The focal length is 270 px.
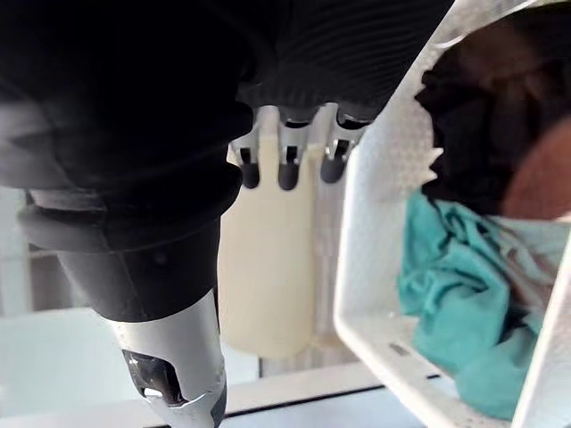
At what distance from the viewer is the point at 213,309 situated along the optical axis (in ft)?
0.273

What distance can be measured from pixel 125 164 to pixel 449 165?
30.2 cm

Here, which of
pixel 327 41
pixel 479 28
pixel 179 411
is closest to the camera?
pixel 327 41

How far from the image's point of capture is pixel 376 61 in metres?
0.069

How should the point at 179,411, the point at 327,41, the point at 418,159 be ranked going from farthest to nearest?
the point at 418,159
the point at 179,411
the point at 327,41

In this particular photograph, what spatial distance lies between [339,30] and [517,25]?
252 mm

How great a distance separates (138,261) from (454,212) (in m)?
0.302

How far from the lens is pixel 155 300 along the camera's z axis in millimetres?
66

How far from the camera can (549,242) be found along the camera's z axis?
218 mm

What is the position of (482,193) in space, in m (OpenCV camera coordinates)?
(0.190, -0.029, 0.252)

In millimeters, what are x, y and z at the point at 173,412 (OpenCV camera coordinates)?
(-36, 65, 93)

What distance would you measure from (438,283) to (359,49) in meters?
0.284

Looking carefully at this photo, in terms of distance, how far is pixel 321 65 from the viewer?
0.066 meters

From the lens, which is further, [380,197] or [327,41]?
[380,197]

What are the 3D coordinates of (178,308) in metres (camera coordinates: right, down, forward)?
(-0.026, 0.022, 0.070)

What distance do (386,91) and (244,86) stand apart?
0.048 meters

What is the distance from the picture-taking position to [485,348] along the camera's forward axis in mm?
227

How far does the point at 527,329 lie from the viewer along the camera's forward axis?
0.717 ft

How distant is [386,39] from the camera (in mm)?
63

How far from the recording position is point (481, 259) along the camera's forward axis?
251 millimetres

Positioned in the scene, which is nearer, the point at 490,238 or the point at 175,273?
the point at 175,273

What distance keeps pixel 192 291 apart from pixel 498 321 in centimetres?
26.7

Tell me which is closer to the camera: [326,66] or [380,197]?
[326,66]
